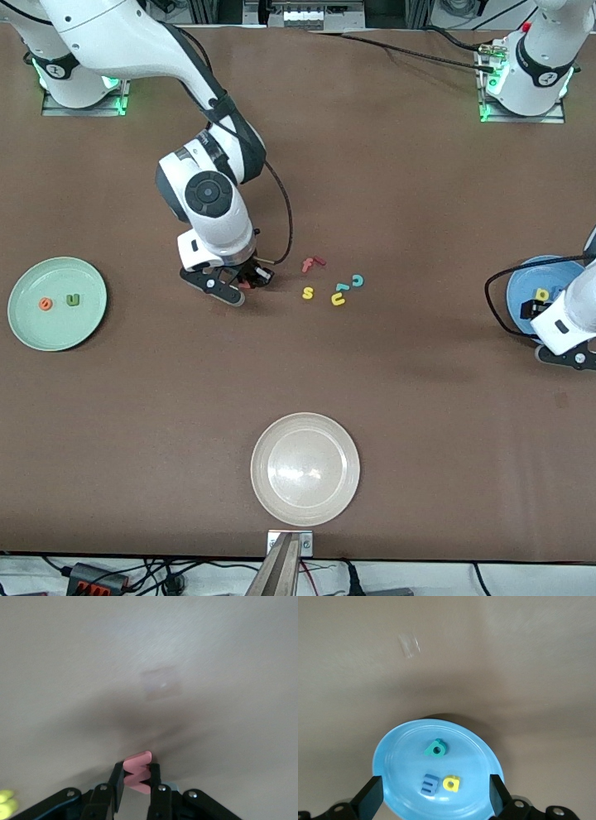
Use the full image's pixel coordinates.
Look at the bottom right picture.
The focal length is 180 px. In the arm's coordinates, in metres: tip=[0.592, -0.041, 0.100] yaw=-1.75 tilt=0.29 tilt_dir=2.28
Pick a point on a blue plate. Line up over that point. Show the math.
Blue plate: at (391, 750)
Spot straight below the gripper: (453, 734)
Offset right in the picture ≈ -0.096 m
Offset up in the picture ≈ -0.034 m
Picture right, in the arm's axes = (cos(yaw), sin(yaw)) = (cos(-1.75), sin(-1.75)) = (-0.178, -0.984)
Picture up, in the arm's axes = (-sin(yaw), cos(yaw)) = (0.984, -0.178)
Move = offset right × picture right + offset up × picture up = -0.096 × (-0.178, -0.984) + (-0.034) × (0.984, -0.178) = (-0.016, 0.101) m
Goal = tip + move = (0.592, -0.041) + (-0.016, 0.101) = (0.576, 0.060) m
Distance to move = √((-0.016)² + 0.101²) = 0.102 m
Lined up to begin with (within 0.02 m)? 0.102 ≥ 0.02, so no
